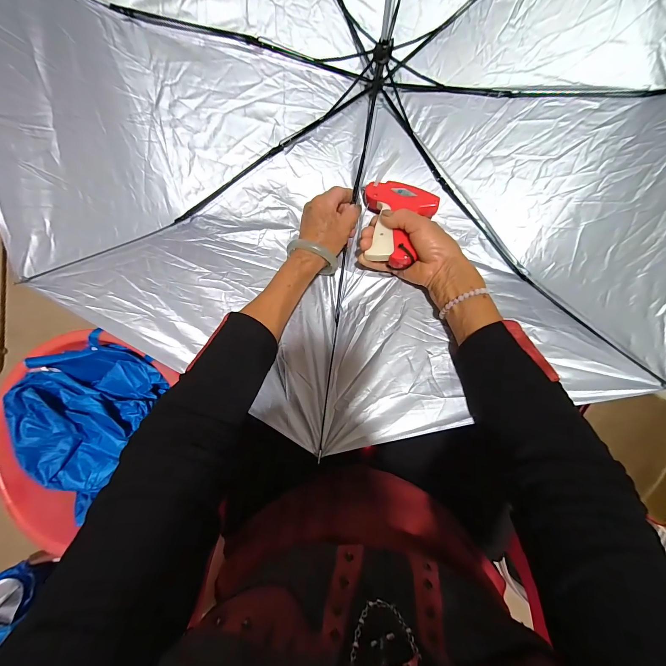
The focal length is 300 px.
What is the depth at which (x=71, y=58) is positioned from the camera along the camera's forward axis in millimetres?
339

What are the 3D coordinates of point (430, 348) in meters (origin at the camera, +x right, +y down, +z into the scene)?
(0.119, 0.020, 0.365)

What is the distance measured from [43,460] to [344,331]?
0.606 m

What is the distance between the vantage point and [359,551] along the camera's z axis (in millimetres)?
247

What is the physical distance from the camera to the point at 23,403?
0.514 metres

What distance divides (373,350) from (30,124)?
446 mm

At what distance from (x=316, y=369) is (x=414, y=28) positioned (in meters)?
0.473

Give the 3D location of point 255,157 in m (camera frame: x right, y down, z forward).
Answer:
(-0.108, -0.245, 0.414)

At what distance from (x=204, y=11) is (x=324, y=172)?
0.779 ft

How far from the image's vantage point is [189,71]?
387 mm

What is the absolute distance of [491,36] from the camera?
14.96 inches

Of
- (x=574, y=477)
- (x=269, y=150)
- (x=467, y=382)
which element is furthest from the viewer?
(x=269, y=150)

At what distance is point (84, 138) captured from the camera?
345 millimetres

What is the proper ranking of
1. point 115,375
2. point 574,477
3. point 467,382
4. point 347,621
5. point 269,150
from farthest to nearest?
point 115,375 > point 269,150 > point 467,382 > point 574,477 > point 347,621

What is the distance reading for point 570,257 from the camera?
0.368m

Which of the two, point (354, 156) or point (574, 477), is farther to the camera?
point (354, 156)

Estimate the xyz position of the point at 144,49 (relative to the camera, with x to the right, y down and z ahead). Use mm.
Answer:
(-238, -358, 374)

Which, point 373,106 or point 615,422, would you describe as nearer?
point 373,106

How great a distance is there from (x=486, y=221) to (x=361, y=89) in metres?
0.260

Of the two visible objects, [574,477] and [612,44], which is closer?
[574,477]

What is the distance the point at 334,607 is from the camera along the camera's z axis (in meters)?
0.212

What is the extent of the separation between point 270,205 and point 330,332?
20.1 centimetres

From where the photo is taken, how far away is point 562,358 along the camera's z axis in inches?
13.16
